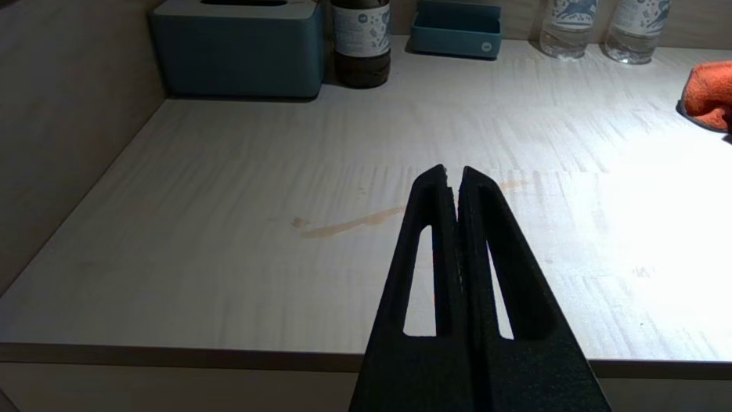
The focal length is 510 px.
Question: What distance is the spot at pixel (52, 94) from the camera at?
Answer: 0.390 m

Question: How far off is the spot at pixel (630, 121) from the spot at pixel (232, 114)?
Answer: 0.421 m

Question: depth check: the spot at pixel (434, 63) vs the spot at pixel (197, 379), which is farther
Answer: The spot at pixel (434, 63)

